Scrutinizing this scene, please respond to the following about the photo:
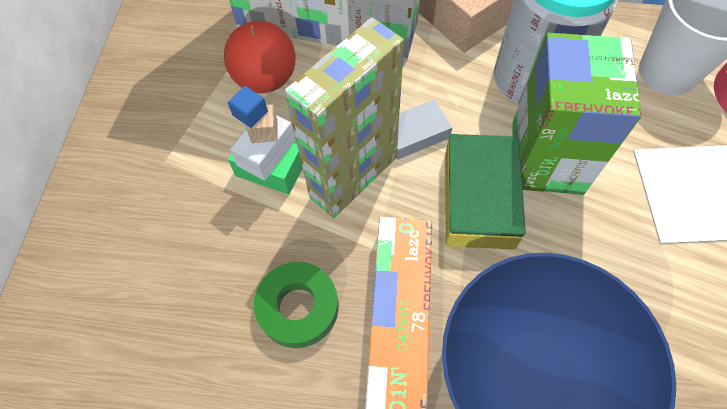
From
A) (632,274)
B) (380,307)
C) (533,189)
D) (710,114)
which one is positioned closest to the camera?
(380,307)

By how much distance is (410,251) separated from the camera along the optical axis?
1.541ft

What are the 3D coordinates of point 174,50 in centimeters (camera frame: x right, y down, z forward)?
(-20.8, -16.9, 61.8)

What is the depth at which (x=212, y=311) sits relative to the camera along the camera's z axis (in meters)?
0.490

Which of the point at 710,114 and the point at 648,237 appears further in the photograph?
the point at 710,114

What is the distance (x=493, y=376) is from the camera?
0.457m

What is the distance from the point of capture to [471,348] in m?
0.457

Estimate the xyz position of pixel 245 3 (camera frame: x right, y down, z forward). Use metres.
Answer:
(-0.124, -0.211, 0.590)

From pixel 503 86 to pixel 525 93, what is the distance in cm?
5.7

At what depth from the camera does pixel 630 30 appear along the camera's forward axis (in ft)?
2.027

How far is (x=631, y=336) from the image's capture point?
44.1 cm

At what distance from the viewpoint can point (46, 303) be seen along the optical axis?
1.626ft

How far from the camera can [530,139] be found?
0.480 meters

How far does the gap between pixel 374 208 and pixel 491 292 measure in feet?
0.442

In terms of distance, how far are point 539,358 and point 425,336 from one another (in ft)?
0.334

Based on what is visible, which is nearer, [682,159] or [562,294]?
[562,294]

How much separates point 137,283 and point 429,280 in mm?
259
